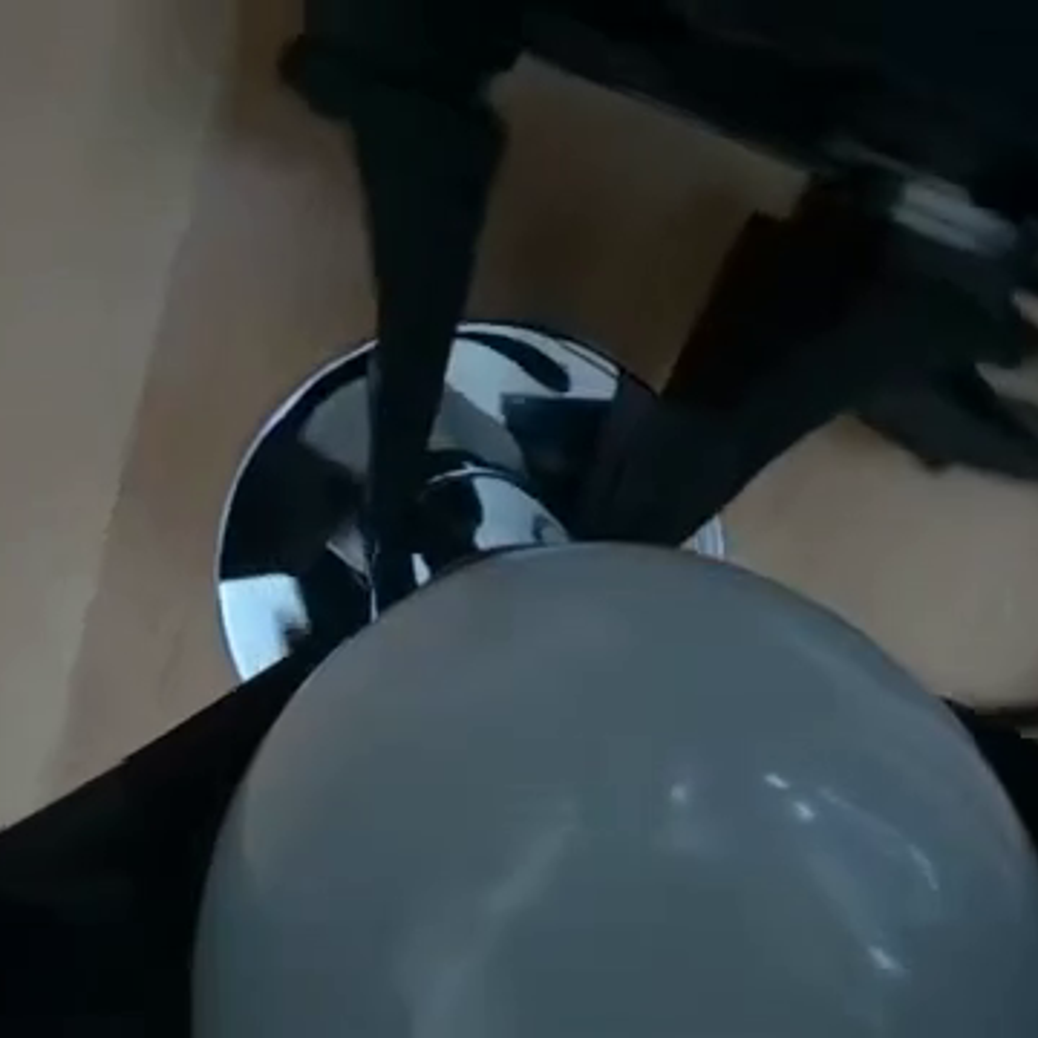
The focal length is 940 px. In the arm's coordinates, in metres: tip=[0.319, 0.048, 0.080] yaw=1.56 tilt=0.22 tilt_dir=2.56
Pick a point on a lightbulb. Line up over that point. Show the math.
Lightbulb: pixel (627, 779)
Where the gripper would land: (563, 682)
Offset right in the picture ≈ -0.006 m, after correcting for the viewing angle (in raw pixels, the point is right of the landing spot)
Offset up in the picture ≈ 0.011 m, after correcting for the viewing angle (in raw pixels, the point is below the landing spot)
Picture right, in the arm's axes = (cos(yaw), sin(yaw)) = (cos(1.56), sin(1.56)) = (0.011, 1.000)
Picture up, in the arm's axes = (-sin(yaw), cos(yaw)) = (-1.000, 0.011)
Move = offset right × picture right + offset up × picture up = -0.006 × (0.011, 1.000) + 0.011 × (-1.000, 0.011) = (-0.011, -0.006) m
New position = tip + move = (0.319, 0.048) + (-0.011, -0.006) = (0.308, 0.042) m
Distance to move = √((-0.011)² + (-0.006)²) = 0.013 m
Lined up already (within 0.02 m)? 0.013 < 0.02, so yes
